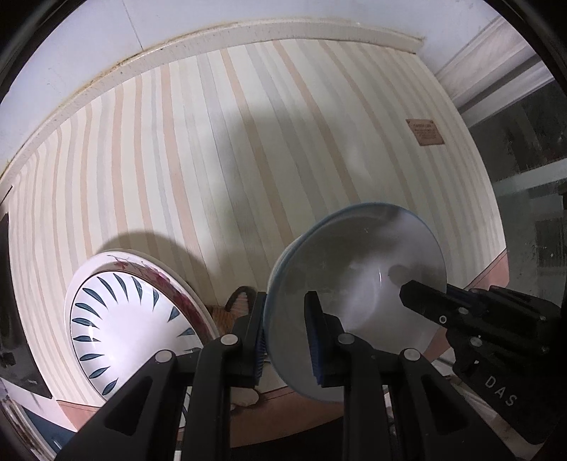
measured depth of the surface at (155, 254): 7.8 inches.
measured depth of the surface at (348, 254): 5.7 inches.
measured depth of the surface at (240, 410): 7.7 inches.
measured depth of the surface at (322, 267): 5.8 inches.
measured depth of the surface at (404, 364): 2.3 inches.
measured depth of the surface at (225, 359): 2.7 inches.
